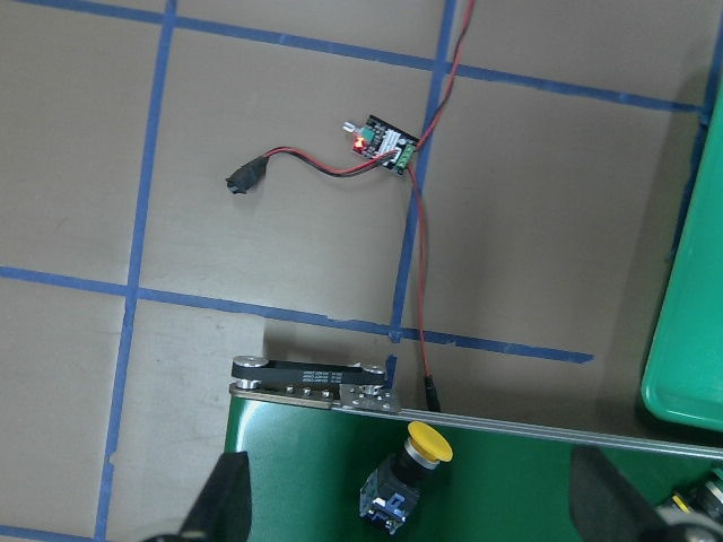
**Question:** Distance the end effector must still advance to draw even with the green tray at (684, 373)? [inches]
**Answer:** Approx. 12.4in.

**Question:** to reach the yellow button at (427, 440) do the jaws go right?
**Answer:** Yes.

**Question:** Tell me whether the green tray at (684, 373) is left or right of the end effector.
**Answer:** Right.

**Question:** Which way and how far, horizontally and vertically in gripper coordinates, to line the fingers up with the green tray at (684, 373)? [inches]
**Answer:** Right 11.0in, down 2.8in.

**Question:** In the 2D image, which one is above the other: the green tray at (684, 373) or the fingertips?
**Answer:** The green tray at (684, 373).

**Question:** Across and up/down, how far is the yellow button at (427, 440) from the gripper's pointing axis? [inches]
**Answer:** Right 1.2in, down 3.5in.

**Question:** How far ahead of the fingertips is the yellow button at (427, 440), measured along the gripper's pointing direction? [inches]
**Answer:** Approx. 8.4in.

